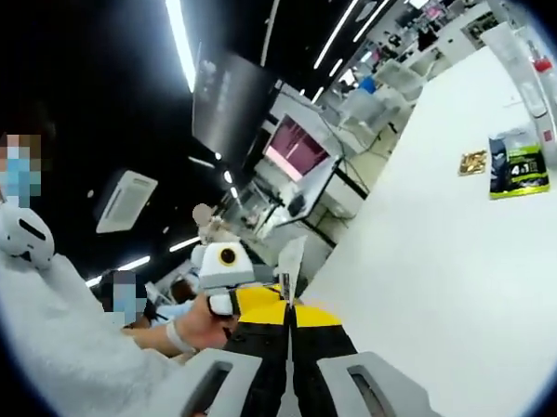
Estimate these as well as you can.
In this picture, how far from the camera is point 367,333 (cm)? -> 23.1 cm
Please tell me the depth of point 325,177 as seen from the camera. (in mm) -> 626 mm
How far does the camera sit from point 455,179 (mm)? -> 250 mm
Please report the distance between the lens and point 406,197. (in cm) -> 37.4 cm
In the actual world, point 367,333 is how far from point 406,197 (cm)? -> 30.2 cm
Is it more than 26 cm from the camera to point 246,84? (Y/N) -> Y
